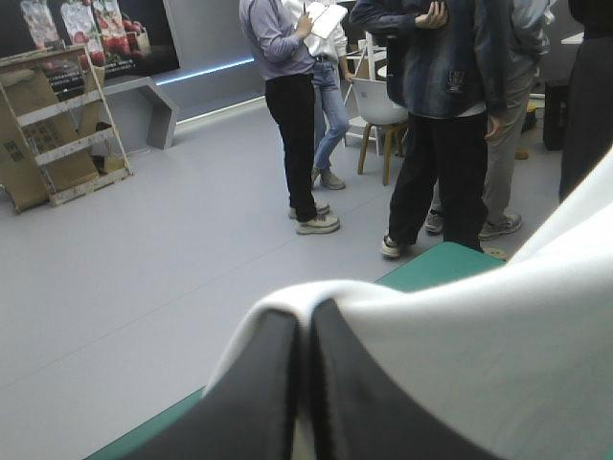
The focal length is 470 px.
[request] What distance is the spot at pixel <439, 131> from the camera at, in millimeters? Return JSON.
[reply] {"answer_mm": 1834}
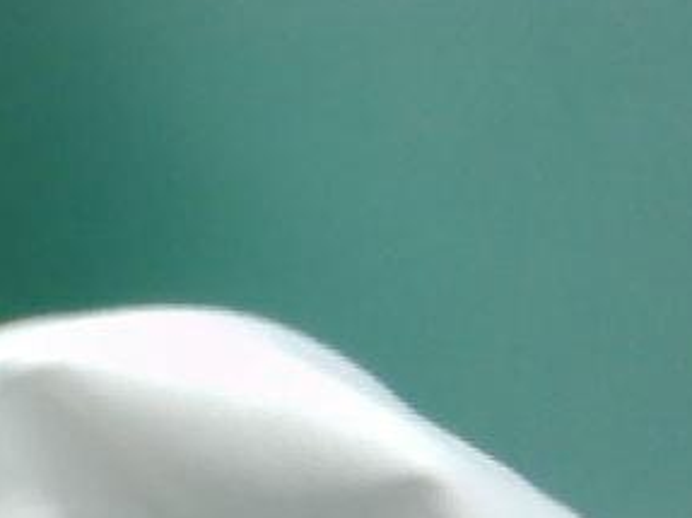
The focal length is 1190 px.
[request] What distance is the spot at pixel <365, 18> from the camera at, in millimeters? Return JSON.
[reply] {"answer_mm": 312}
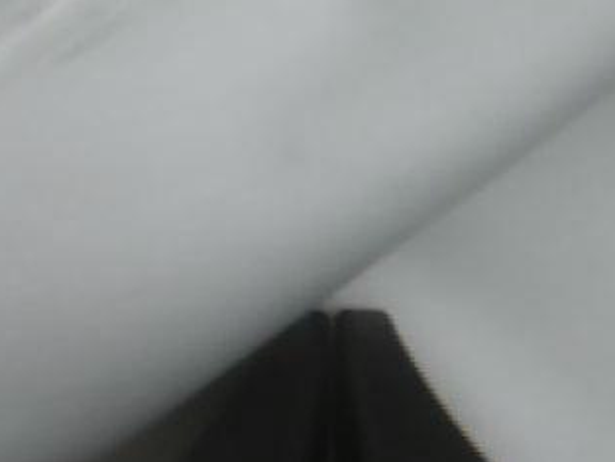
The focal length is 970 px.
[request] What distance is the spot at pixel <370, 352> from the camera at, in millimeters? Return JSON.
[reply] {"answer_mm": 105}
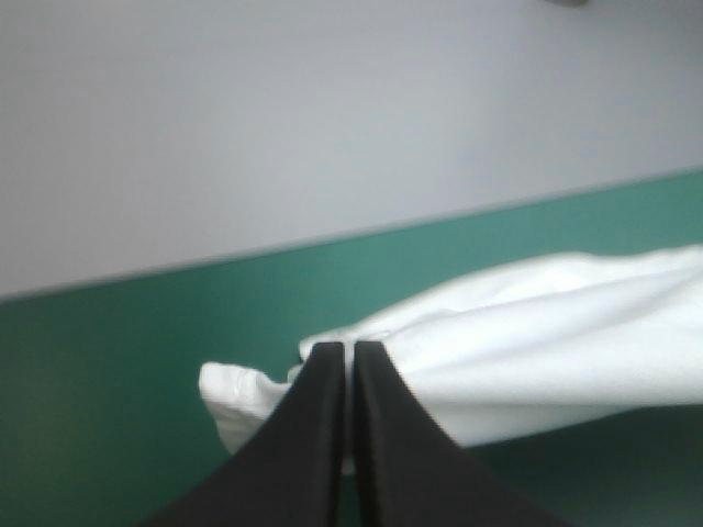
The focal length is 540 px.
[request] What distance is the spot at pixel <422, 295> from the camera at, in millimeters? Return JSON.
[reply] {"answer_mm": 458}
